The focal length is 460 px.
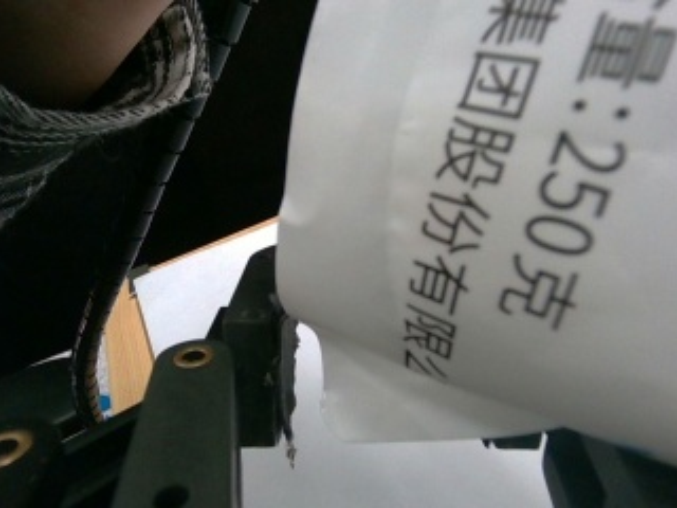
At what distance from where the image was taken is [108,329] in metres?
0.379

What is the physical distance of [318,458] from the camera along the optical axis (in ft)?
0.696

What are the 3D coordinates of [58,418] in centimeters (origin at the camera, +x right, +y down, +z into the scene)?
(-20.5, 12.0, 33.0)

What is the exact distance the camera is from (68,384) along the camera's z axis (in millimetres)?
354

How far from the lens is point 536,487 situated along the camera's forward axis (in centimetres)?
18.3

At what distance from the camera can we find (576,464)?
2.43 inches

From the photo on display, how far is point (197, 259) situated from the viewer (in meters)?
0.401

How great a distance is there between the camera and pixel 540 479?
185 mm

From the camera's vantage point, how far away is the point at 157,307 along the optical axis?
0.360 meters

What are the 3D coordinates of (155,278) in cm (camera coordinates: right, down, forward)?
(-15.9, 2.1, 39.5)

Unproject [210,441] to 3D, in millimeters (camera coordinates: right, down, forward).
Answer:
(-16, 23, 56)

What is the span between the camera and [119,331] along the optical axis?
0.368 m
